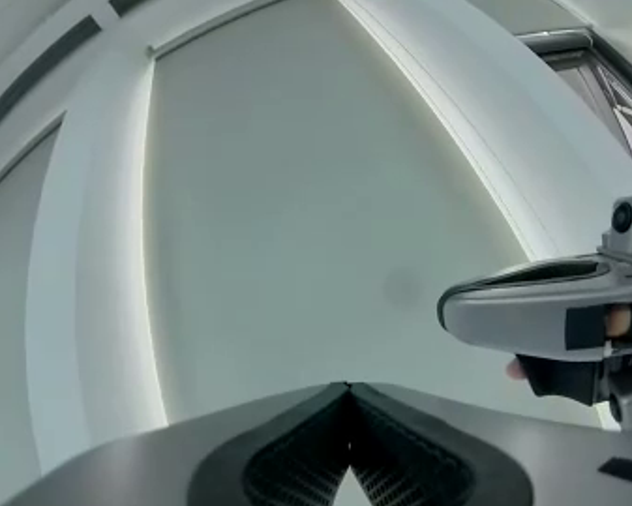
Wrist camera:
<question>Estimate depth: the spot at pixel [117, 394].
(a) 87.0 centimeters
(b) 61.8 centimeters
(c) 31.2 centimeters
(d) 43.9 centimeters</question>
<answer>d</answer>
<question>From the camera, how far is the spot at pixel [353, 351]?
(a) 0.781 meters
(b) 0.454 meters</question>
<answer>b</answer>
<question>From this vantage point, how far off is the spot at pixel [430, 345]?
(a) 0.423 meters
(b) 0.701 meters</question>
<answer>a</answer>
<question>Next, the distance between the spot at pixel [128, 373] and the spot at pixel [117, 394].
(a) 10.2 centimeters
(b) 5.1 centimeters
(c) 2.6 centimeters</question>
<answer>b</answer>
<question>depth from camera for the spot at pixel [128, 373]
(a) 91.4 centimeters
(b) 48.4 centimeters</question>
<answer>b</answer>
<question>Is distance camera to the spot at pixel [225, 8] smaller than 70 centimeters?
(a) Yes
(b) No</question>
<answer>b</answer>
